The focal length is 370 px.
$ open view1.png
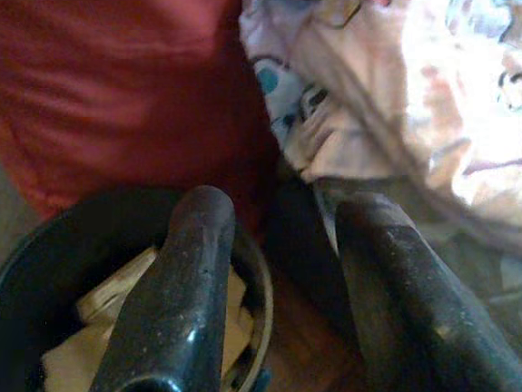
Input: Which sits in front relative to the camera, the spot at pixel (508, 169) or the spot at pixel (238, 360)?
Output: spot at pixel (508, 169)
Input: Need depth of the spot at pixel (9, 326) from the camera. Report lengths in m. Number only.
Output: 0.40
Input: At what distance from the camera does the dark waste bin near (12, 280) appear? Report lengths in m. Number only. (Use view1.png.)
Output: 0.40
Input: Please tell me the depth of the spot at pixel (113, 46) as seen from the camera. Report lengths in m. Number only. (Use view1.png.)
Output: 0.33
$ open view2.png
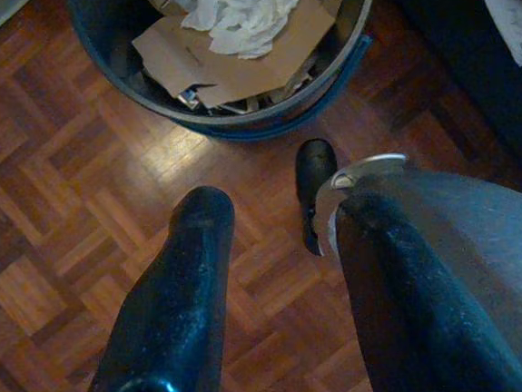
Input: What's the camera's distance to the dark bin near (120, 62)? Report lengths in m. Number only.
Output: 0.39
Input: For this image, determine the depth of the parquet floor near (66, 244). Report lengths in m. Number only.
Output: 0.66
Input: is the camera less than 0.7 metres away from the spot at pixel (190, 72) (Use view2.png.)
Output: yes
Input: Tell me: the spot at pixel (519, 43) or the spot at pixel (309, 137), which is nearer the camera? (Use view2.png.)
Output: spot at pixel (519, 43)
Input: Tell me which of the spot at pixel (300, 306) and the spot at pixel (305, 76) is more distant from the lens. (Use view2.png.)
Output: spot at pixel (300, 306)
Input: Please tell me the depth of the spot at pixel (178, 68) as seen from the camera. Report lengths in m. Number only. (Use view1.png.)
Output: 0.39
